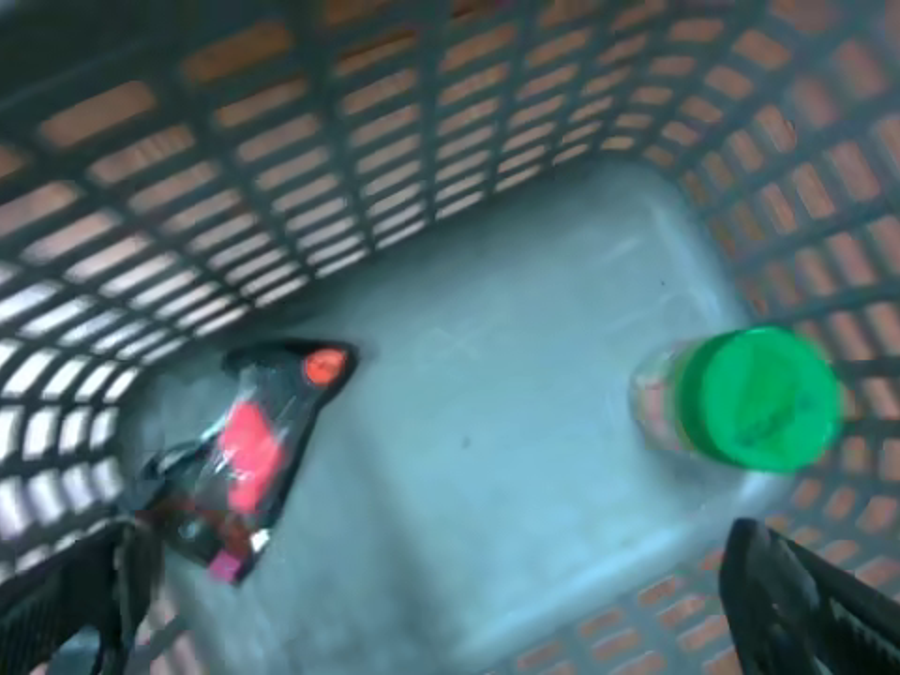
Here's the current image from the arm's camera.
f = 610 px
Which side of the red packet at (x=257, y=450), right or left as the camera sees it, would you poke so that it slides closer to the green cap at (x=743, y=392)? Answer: left
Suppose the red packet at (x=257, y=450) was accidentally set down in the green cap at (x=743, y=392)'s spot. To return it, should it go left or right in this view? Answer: left
